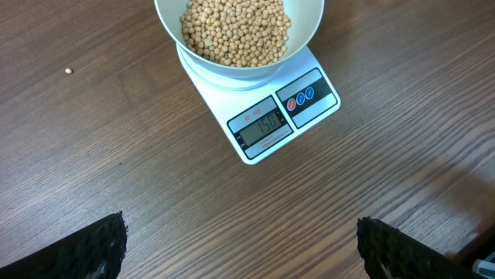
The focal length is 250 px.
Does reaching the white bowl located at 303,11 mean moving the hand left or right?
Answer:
right
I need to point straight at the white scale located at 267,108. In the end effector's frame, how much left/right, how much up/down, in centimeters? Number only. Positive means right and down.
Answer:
+2.4, +3.1
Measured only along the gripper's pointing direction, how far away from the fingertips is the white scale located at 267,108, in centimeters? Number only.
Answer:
22.9
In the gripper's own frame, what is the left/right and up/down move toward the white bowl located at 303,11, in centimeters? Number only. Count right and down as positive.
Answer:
+6.2, -7.8
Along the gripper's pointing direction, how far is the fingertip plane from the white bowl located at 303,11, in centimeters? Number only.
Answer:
24.3
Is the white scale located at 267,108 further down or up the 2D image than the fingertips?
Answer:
up
